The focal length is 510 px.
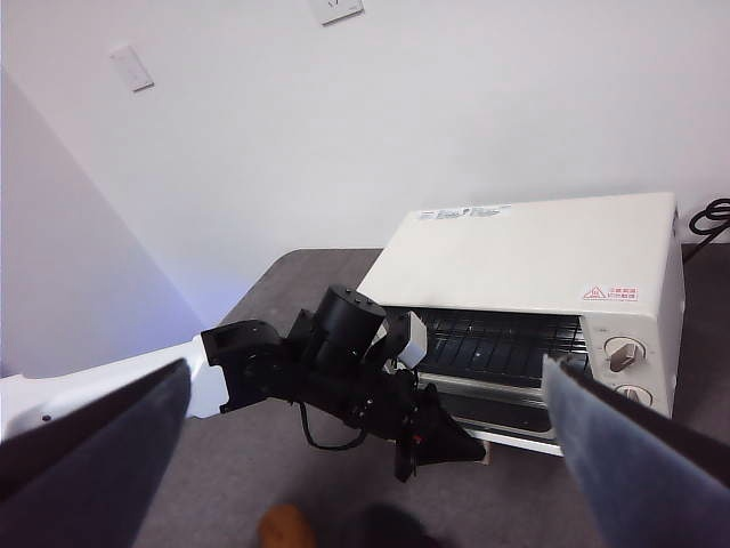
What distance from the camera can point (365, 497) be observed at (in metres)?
0.676

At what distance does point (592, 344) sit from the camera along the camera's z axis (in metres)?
0.533

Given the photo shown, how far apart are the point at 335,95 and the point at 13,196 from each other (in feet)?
3.133

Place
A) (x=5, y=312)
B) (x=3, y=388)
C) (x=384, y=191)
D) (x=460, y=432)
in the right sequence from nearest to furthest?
1. (x=3, y=388)
2. (x=460, y=432)
3. (x=384, y=191)
4. (x=5, y=312)

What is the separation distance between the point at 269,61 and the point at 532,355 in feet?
2.302

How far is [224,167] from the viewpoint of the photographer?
1214 mm

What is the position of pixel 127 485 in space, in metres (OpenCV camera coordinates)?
(-0.048, 0.041, 0.100)

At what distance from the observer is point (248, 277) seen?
4.936ft

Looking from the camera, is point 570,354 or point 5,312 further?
point 5,312

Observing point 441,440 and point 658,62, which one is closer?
point 441,440

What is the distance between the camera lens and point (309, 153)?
1064mm

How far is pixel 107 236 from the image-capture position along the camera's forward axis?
1532 mm

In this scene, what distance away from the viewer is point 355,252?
117.9 centimetres

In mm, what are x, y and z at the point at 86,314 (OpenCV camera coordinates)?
(-839, 122, 1505)

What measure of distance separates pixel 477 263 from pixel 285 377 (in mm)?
296

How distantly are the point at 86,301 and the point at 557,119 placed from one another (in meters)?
1.364

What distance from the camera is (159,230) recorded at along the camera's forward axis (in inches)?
60.46

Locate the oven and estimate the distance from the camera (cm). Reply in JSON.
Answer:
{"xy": [535, 246], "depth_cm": 62.0}
